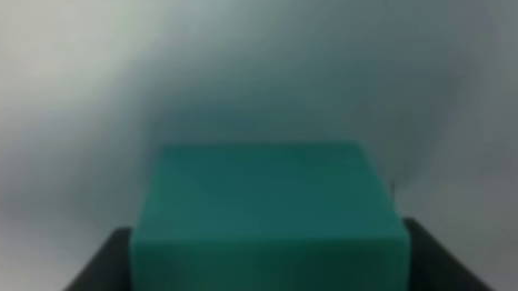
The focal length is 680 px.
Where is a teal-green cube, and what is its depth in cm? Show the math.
Position in the image: (270, 248)
Endpoints: (131, 248), (409, 248)
Size in the image = 409 - 131 = 278 px
Actual size ≈ 4.0 cm
Distance from the camera = focal length * actual size / size in the image = 680 * 4.0 / 278 = 9.8 cm
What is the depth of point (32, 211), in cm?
13.7
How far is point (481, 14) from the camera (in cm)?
13.0
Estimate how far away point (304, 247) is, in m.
0.098
